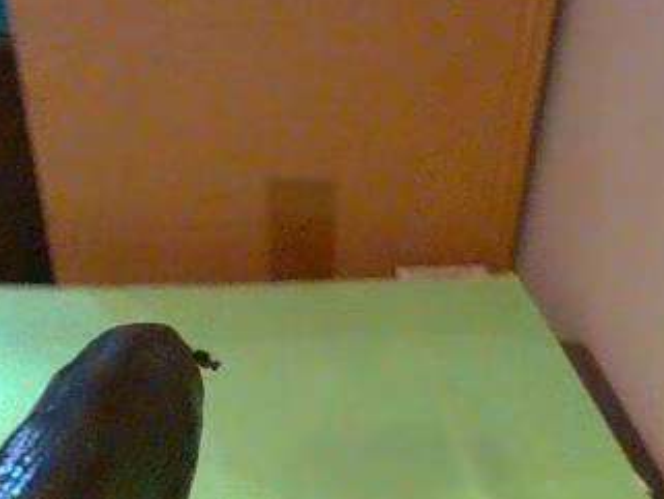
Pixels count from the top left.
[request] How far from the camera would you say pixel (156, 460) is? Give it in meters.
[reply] Looks like 0.082m.
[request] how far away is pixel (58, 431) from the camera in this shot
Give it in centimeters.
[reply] Close to 7.4cm.
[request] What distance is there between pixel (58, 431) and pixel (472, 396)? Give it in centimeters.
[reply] Looks like 36.7cm.
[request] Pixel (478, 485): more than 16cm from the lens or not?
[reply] yes
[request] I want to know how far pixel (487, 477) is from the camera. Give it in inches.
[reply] About 14.6in from the camera.
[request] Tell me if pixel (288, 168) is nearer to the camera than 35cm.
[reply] no
